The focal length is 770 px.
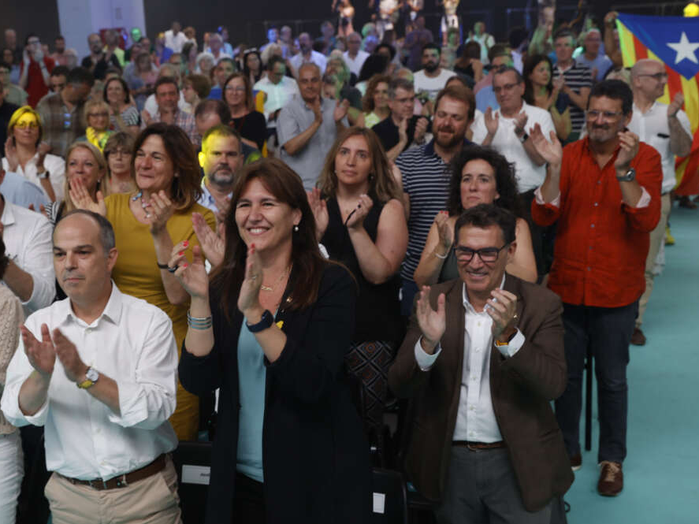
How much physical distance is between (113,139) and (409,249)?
1701 millimetres

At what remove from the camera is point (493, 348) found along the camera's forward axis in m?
2.40

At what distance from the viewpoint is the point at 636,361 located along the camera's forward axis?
15.6 ft

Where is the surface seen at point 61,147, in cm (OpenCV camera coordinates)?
(-234, -93, 627)

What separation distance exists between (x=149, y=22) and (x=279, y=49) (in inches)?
446

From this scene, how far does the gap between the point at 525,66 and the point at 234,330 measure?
446 cm

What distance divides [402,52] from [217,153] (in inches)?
325

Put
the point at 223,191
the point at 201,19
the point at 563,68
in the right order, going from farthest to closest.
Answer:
the point at 201,19
the point at 563,68
the point at 223,191

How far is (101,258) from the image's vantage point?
221cm

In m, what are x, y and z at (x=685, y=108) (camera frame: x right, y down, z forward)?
(2.52, -1.15, 5.82)

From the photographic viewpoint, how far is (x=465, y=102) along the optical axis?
12.4 ft

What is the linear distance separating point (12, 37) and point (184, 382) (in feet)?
44.5

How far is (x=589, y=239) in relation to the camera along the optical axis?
330cm

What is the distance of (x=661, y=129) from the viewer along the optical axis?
4.66m

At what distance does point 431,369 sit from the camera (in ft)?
8.06

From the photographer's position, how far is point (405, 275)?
3.62 m

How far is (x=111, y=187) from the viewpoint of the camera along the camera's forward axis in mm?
4046

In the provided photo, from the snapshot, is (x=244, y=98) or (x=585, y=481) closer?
(x=585, y=481)

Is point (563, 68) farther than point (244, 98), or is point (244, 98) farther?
point (563, 68)

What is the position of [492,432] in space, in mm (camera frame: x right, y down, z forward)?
(449, 535, 2422)

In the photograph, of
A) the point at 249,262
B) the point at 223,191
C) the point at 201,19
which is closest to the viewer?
the point at 249,262

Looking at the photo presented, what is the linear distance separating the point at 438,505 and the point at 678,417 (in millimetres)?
2090

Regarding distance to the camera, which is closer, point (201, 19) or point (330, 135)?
point (330, 135)
